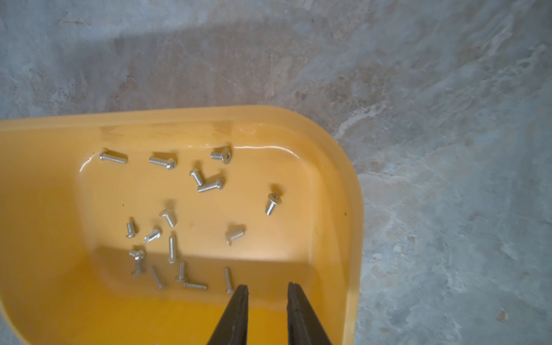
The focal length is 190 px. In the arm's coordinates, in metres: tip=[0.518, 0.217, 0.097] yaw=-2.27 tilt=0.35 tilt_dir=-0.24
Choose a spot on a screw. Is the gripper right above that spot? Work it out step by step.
Screw: at (169, 163)
Where the gripper would land: (282, 234)
Offset right in the image ≈ -0.092 m
Offset up in the image ≈ 0.055 m
Image right, in the arm's axes = (cos(yaw), sin(yaw)) = (cos(-2.27), sin(-2.27)) = (-0.644, -0.765)
Image up, in the arm's axes = (-sin(yaw), cos(yaw)) = (0.765, -0.644)
Move = offset right × image right + offset up × image up = -0.092 × (-0.644, -0.765) + 0.055 × (0.765, -0.644) = (0.101, 0.035) m
Goal = tip + move = (0.518, 0.217) + (0.101, 0.035) = (0.619, 0.252) m
Length of the move = √(0.101² + 0.035²) = 0.107 m
Lined up (within 0.02 m)? 0.107 ≥ 0.02, so no
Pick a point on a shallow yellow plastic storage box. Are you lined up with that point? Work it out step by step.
Shallow yellow plastic storage box: at (73, 297)
Where the gripper would land: (282, 234)
Offset right in the image ≈ -0.186 m
Offset up in the image ≈ -0.058 m
Image right, in the arm's axes = (cos(yaw), sin(yaw)) = (cos(-2.27), sin(-2.27)) = (-0.644, -0.765)
Image up, in the arm's axes = (-sin(yaw), cos(yaw)) = (0.765, -0.644)
Move = offset right × image right + offset up × image up = -0.186 × (-0.644, -0.765) + (-0.058) × (0.765, -0.644) = (0.075, 0.180) m
Goal = tip + move = (0.518, 0.217) + (0.075, 0.180) = (0.593, 0.397) m
Length of the move = √(0.075² + 0.180²) = 0.195 m
Lined up (within 0.02 m)? 0.195 ≥ 0.02, so no
